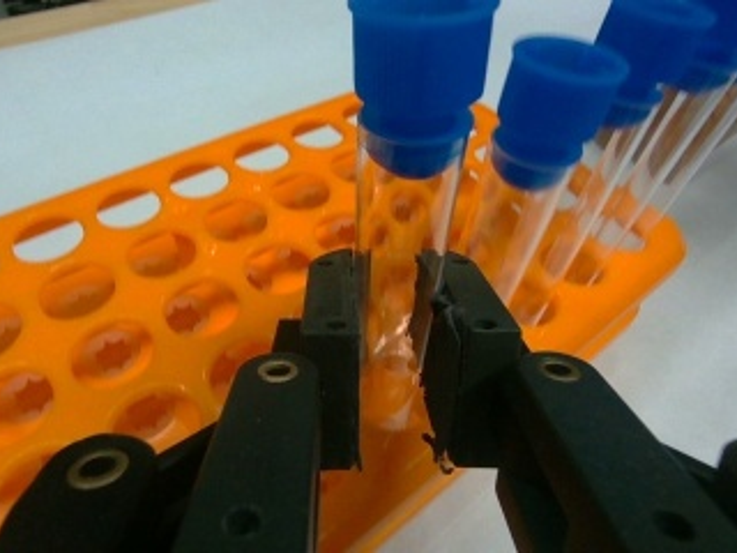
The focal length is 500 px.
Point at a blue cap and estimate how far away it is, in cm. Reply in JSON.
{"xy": [420, 38], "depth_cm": 5.2}
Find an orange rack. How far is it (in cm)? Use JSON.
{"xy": [65, 326], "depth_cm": 11.7}
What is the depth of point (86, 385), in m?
0.108
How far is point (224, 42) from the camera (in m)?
0.321
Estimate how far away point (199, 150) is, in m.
0.162
